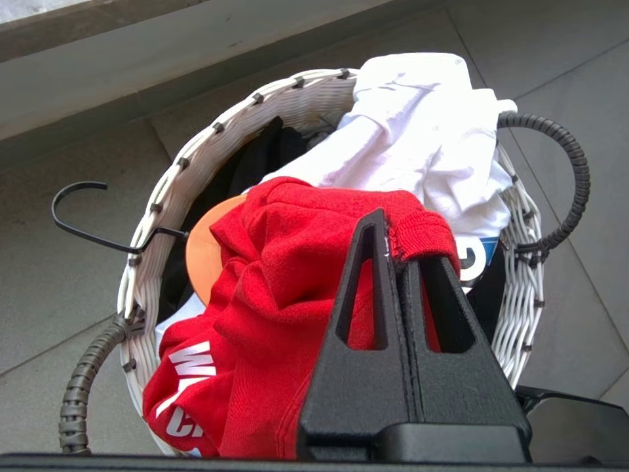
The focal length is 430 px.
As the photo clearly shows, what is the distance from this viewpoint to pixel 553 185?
843mm

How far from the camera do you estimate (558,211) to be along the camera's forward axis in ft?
2.741

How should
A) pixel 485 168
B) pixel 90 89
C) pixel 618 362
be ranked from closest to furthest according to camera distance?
1. pixel 485 168
2. pixel 90 89
3. pixel 618 362

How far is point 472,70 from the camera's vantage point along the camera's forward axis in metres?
0.829

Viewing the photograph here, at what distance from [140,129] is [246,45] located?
0.677 feet

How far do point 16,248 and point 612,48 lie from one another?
1.234 meters

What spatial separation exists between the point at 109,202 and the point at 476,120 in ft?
1.727

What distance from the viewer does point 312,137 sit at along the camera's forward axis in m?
0.428

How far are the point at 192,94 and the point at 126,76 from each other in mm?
140

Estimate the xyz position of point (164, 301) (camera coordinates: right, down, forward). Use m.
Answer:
(-0.123, 0.055, 0.366)

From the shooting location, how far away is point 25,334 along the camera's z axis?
1.970ft

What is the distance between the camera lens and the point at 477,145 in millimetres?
363

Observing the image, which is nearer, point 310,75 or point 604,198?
point 310,75

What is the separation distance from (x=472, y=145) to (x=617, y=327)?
0.740 m

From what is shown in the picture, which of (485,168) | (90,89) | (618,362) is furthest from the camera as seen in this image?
(618,362)

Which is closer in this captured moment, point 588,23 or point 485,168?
point 485,168

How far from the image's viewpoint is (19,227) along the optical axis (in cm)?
61.7

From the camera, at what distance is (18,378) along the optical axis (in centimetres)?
59.2

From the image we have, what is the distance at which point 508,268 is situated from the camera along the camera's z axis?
0.418 metres

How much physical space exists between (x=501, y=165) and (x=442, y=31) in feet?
1.790

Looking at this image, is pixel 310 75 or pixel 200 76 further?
pixel 200 76

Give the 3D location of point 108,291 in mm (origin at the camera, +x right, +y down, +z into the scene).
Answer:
(-290, 79, 633)

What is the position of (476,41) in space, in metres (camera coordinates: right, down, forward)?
(0.328, -0.395, 0.839)
